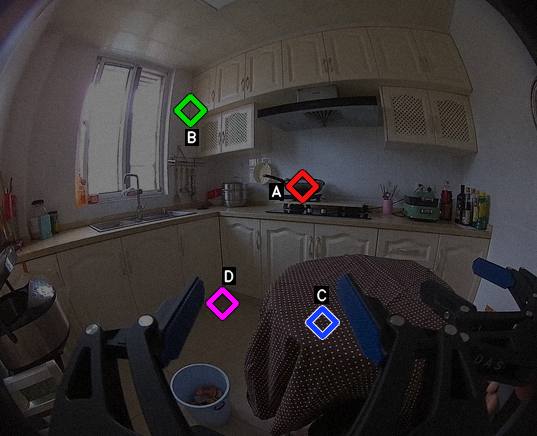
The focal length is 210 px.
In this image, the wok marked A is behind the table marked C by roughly 1.14 metres.
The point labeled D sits 1.70 metres from the camera.
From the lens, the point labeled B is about 1.92 metres away.
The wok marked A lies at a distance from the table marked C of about 1.25 metres.
